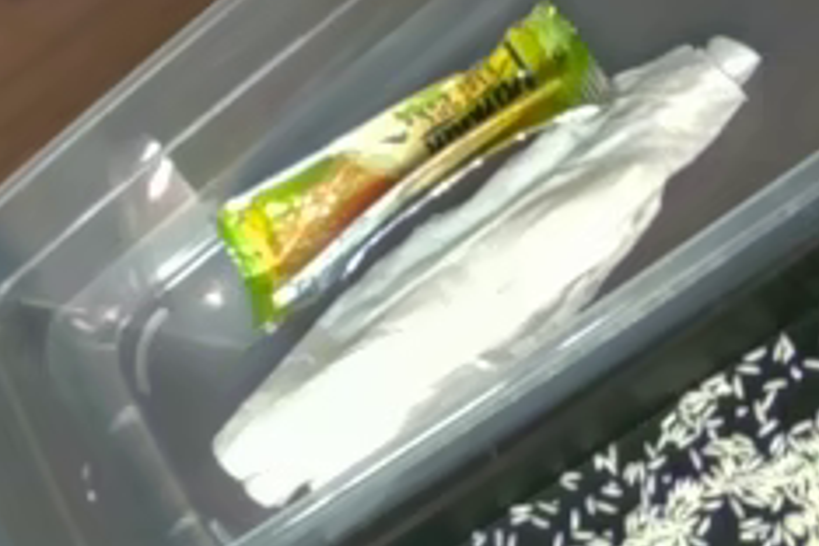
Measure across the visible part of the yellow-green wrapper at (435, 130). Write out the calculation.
Physical size: about 13.2 cm
Opposite edges: (239, 271), (575, 30)
Size in the image = sqrt((575 - 239)^2 + (271 - 30)^2) = 413 px
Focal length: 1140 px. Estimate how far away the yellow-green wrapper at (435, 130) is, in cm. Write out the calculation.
Distance = focal length * physical size / size in the image = 1140 * 13.2 / 413 = 36.4 cm
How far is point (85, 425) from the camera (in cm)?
39.4
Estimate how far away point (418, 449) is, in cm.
33.1
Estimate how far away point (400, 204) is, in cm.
36.5
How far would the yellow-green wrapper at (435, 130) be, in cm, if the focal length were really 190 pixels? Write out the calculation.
Distance = focal length * physical size / size in the image = 190 * 13.2 / 413 = 6.1 cm
